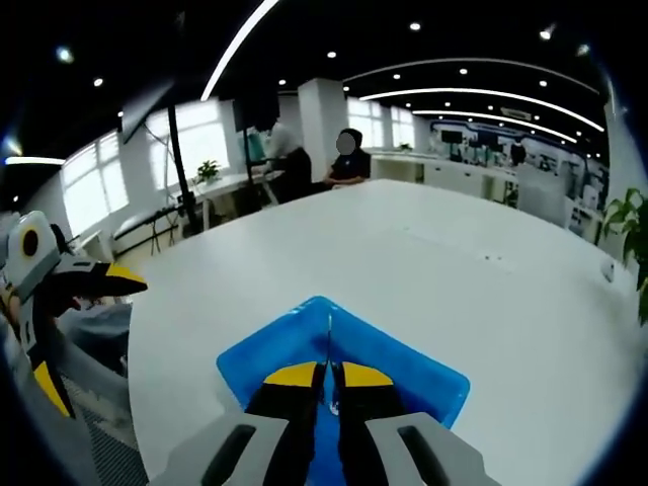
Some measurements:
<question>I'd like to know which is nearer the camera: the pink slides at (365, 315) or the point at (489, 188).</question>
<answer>I don't see the pink slides anywhere in the frame.</answer>
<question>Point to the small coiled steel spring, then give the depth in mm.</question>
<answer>I'd need a view that shows the small coiled steel spring, and this one doesn't.</answer>
<question>i need the depth for the point at (384, 278)
In mm, please. A rough figure will do.</question>
<answer>321 millimeters</answer>
<question>Where in the image can you see a blue container?</question>
<answer>(415, 380)</answer>
<question>What's the camera's distance to the point at (274, 183)? In mm, please. A rough figure will do.</question>
<answer>2136 millimeters</answer>
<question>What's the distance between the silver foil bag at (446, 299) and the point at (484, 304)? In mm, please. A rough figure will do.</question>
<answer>I don't see any silver foil bag in this image.</answer>
